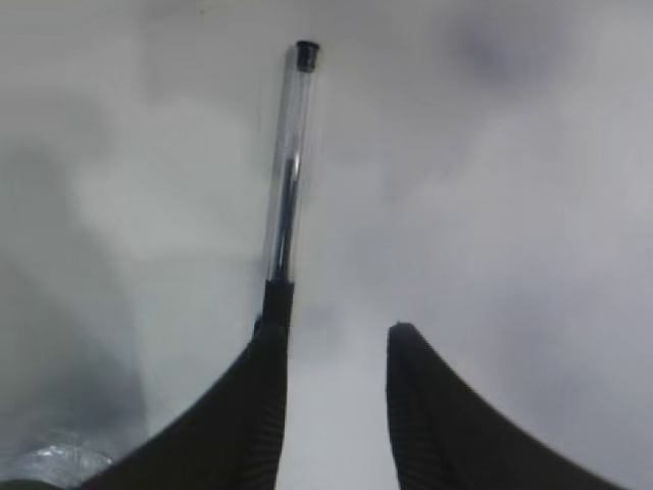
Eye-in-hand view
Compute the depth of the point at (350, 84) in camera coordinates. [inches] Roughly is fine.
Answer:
I'd say 7 inches.
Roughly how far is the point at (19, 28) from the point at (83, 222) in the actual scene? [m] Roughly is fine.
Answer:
Approximately 0.07 meters.
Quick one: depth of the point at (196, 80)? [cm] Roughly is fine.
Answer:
It's roughly 17 centimeters from the lens.
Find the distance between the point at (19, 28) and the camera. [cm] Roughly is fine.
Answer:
About 18 centimeters.
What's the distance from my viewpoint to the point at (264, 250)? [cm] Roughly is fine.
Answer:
The camera is 18 centimeters from the point at (264, 250).
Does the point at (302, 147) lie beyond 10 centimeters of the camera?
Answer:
Yes
